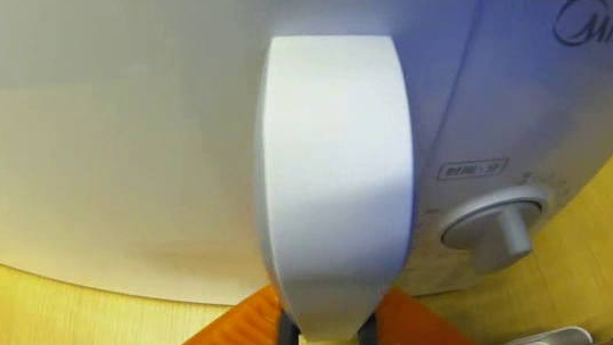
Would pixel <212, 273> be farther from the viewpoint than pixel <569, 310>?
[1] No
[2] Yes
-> 1
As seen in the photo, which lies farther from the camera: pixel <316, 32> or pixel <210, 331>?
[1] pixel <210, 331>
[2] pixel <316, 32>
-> 1
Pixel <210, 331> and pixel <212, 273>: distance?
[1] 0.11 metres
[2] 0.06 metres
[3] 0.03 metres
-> 2
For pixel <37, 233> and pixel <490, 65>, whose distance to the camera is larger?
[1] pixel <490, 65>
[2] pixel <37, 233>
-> 2
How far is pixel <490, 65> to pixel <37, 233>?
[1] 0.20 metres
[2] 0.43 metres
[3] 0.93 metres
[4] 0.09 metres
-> 1
